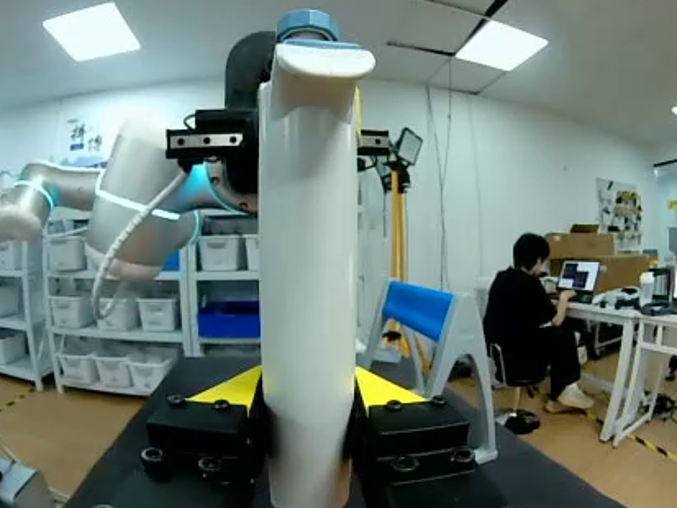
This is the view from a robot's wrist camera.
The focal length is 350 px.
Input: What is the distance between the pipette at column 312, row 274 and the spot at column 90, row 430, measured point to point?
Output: About 231 centimetres, straight-line.
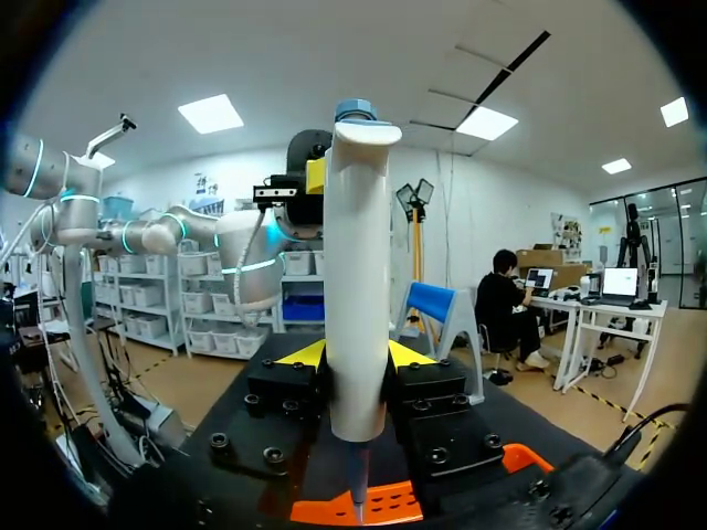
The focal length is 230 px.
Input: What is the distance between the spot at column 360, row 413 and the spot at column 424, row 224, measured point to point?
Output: About 293 centimetres, straight-line.
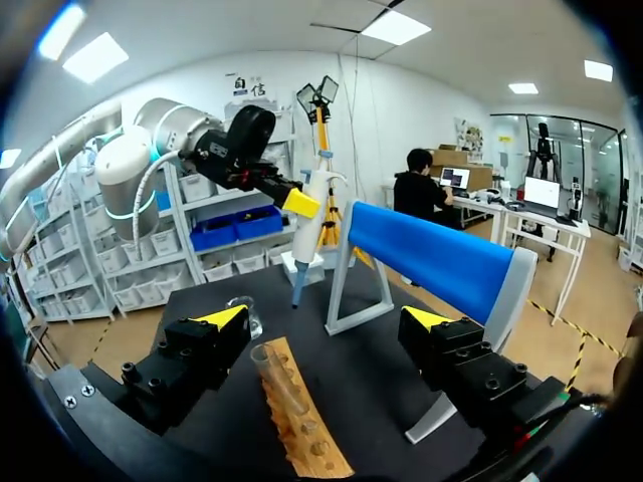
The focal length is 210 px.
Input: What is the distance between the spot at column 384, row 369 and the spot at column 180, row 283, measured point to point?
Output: About 199 centimetres, straight-line.
